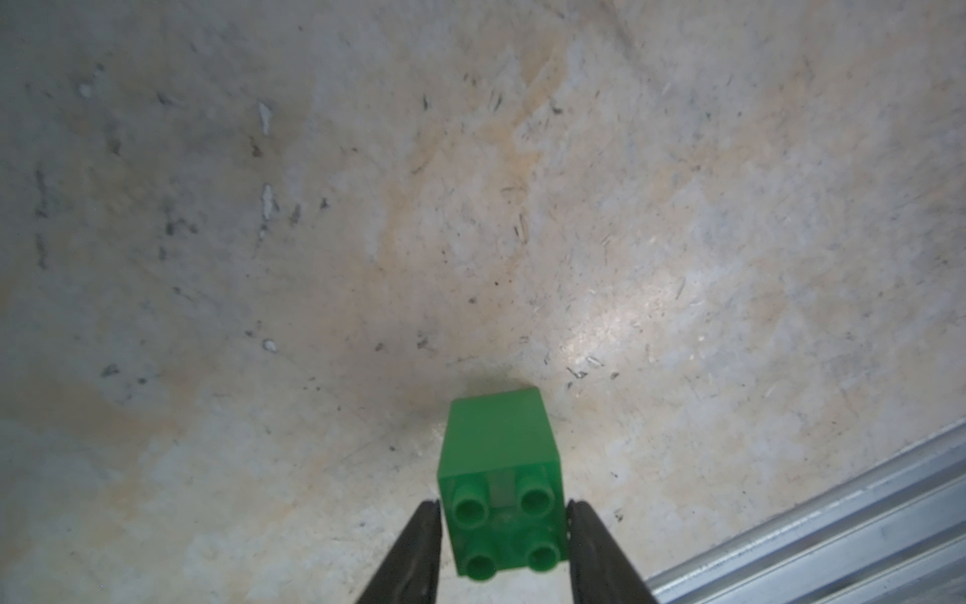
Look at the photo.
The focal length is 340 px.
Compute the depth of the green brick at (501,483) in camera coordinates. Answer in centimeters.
The camera is 8.2 centimeters from the green brick at (501,483).
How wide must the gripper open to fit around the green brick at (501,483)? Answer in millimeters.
The green brick at (501,483): about 30 millimeters.
